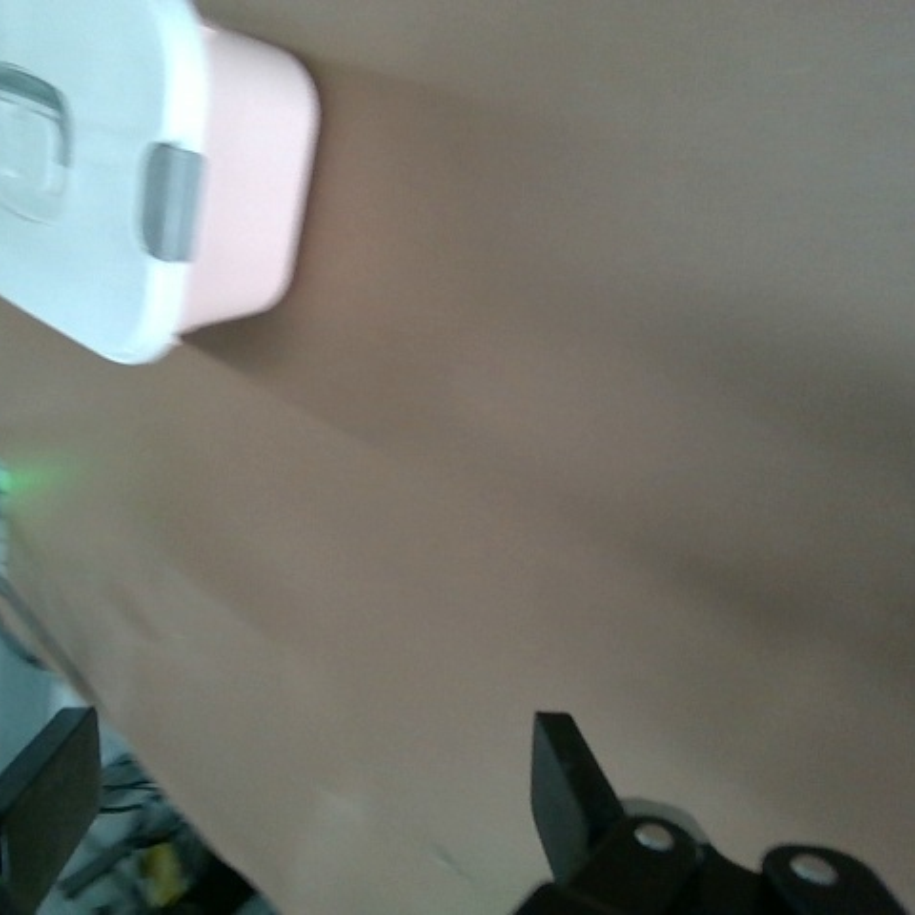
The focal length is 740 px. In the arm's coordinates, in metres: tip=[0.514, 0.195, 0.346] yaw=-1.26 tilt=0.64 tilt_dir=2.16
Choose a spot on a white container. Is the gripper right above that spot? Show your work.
White container: at (107, 157)
Going straight down, the gripper lands at: (689, 425)
Gap right in the picture ≈ -0.327 m
Gap up in the picture ≈ 0.161 m
Picture right, in the arm's axes = (cos(yaw), sin(yaw)) = (cos(-1.26), sin(-1.26)) = (0.306, -0.952)
Picture up, in the arm's axes = (-sin(yaw), cos(yaw)) = (0.952, 0.306)
Move = gap right × picture right + gap up × picture up = -0.327 × (0.306, -0.952) + 0.161 × (0.952, 0.306) = (0.053, 0.361) m
New position = tip + move = (0.514, 0.195) + (0.053, 0.361) = (0.567, 0.556) m
Length of the move = √(0.053² + 0.361²) = 0.365 m
Lined up (within 0.02 m)? 0.365 ≥ 0.02, so no
